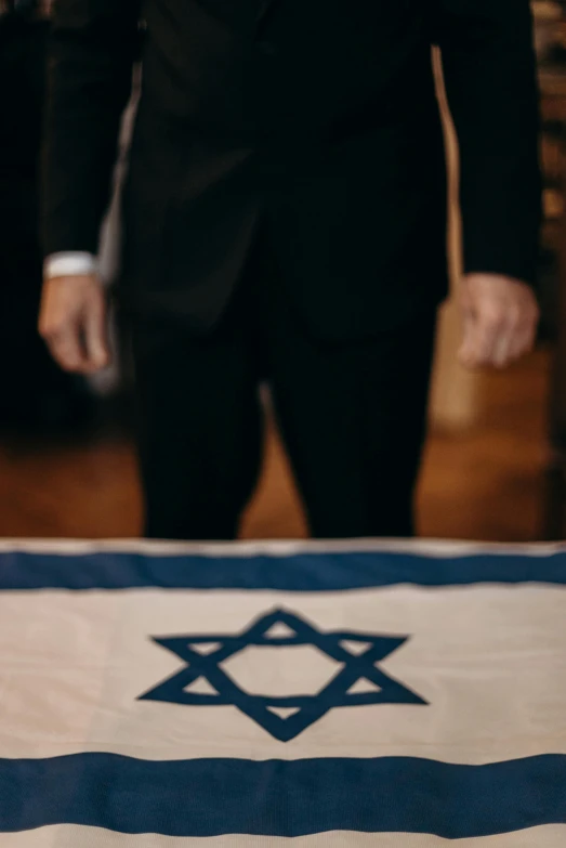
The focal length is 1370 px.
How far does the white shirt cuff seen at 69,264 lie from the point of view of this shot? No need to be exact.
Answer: ~202 centimetres
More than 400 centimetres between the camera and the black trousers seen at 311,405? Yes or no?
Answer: no
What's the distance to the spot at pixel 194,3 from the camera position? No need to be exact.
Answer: ~192 centimetres
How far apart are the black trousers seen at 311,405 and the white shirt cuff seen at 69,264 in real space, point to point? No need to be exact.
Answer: ~42 centimetres
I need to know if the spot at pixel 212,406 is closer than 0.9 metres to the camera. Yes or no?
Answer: no
